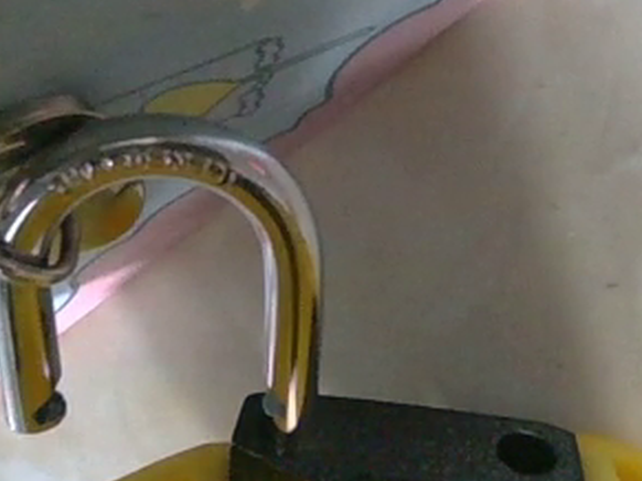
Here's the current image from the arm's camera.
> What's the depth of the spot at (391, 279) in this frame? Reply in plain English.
Looking through the camera, the spot at (391, 279) is about 10.3 centimeters away.
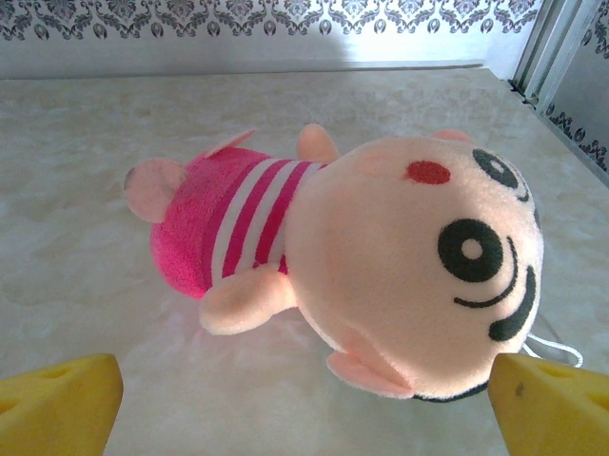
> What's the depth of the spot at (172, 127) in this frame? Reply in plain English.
Looking through the camera, the spot at (172, 127) is about 33.4 centimeters away.
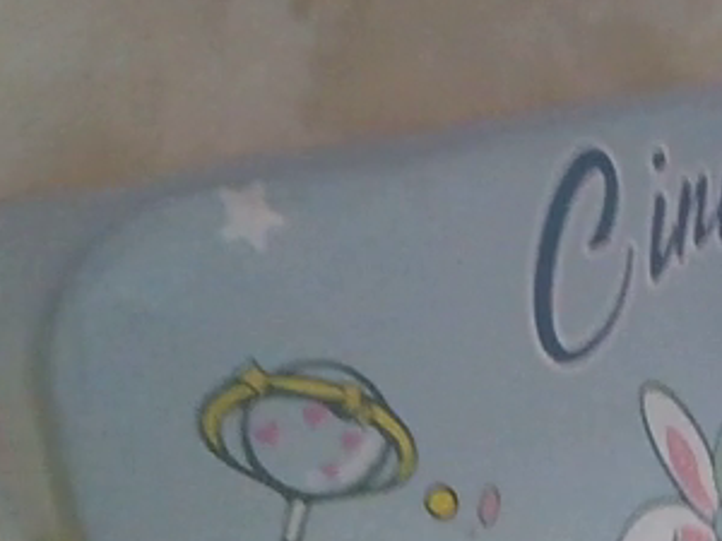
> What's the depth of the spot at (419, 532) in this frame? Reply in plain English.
Looking through the camera, the spot at (419, 532) is about 9.7 centimeters away.
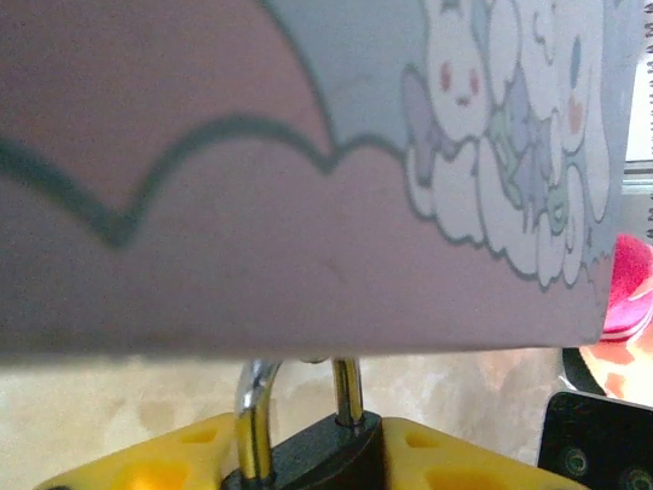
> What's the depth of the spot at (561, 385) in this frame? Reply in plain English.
Looking through the camera, the spot at (561, 385) is about 46.8 centimeters away.
